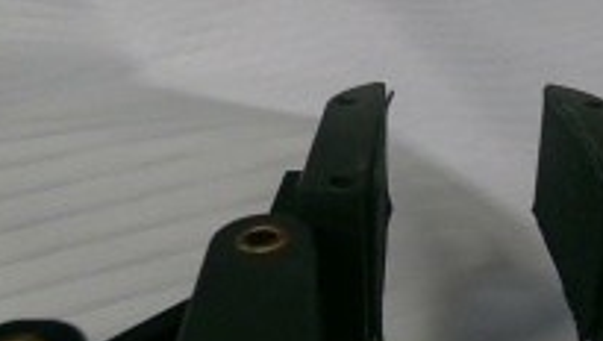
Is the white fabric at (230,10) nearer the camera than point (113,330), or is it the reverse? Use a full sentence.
In the depth comparison of the white fabric at (230,10) and point (113,330), the closer one is point (113,330).
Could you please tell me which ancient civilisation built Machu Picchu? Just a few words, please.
The Inca civilisation.
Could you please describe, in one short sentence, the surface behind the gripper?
It is a pale, whitish surface with faint ridges or creases and some soft shadows.
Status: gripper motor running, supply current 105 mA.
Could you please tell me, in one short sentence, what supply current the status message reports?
The reported supply current is 105 mA.
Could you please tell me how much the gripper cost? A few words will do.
Sorry, the photo can't show that.
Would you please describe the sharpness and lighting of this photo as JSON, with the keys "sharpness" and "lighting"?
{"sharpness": "somewhat blurry", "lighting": "dim, with soft shadows"}
